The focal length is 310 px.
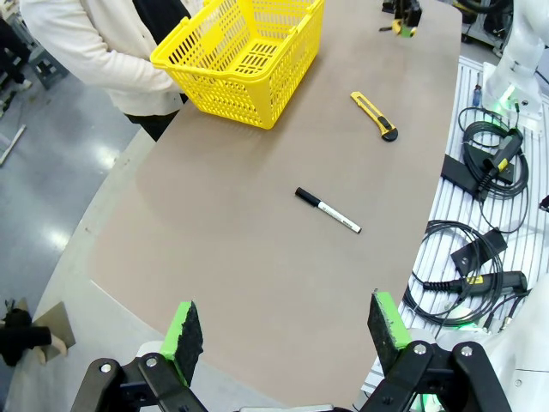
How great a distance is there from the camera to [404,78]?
644 mm

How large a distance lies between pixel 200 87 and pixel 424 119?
464 mm

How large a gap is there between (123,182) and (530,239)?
1.970 meters

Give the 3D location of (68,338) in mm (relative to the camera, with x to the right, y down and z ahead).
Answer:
(-1186, 750, 1408)

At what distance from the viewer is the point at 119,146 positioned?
6.271 ft

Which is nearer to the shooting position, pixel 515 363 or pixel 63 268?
pixel 515 363

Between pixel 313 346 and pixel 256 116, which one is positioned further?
pixel 256 116

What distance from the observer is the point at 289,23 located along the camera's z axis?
67.6cm

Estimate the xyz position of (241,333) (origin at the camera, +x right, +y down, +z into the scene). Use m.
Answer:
(-0.053, 0.207, 0.487)

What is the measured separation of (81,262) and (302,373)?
1656 mm

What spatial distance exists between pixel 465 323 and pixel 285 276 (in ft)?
1.294

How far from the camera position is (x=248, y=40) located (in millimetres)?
741

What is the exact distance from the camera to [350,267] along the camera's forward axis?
503mm

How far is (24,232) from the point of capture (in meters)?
1.801

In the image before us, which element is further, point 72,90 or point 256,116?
point 72,90

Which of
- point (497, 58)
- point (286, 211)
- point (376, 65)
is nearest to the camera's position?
point (286, 211)

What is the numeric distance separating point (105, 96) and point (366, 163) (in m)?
2.373

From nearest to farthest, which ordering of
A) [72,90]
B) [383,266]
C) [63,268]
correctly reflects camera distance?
[383,266] < [63,268] < [72,90]

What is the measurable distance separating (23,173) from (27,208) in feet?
1.361

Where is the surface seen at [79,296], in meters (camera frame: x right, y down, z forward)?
(-1.123, 0.508, 1.507)

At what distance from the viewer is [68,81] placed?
2419mm

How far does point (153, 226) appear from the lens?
0.591m

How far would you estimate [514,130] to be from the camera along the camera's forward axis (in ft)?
2.119
